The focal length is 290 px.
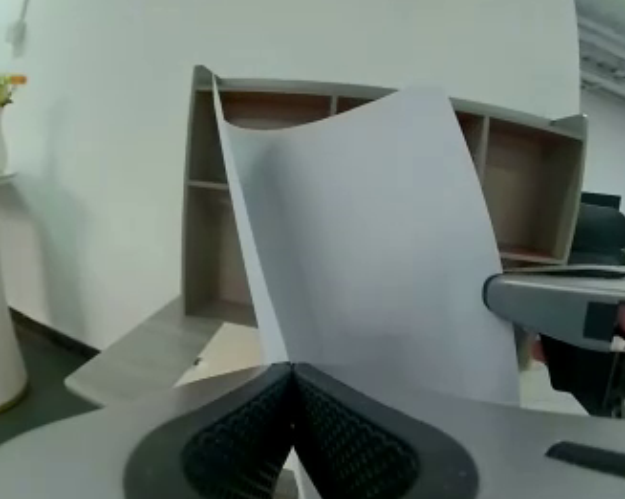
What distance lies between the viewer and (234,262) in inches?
30.32

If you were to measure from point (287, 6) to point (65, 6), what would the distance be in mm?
878

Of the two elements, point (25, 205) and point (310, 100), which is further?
point (25, 205)

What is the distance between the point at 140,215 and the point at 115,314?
0.392m

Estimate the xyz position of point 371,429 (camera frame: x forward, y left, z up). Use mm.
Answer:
(70, -16, -47)

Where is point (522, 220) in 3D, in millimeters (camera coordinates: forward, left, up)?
(658, -541, 63)

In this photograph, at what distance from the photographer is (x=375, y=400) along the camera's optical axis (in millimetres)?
81

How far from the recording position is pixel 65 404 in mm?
743

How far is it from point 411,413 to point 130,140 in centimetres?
93.6

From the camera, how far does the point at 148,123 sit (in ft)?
2.312

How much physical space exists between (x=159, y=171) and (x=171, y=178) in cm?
4.5

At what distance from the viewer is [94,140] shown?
73.3 cm

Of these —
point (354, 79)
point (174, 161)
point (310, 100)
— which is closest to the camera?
point (310, 100)

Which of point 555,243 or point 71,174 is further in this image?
point 71,174

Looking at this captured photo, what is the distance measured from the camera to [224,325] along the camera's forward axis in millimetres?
662

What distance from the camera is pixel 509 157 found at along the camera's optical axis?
0.624m

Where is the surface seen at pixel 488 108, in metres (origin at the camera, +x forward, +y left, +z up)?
(0.543, -0.394, 0.302)

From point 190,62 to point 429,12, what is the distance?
0.649m

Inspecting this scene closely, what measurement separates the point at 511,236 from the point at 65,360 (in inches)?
63.24

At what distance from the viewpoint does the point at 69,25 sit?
0.636m

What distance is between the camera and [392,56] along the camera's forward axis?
0.605m

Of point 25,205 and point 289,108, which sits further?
point 25,205

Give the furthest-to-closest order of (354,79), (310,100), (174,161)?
(174,161) > (354,79) > (310,100)
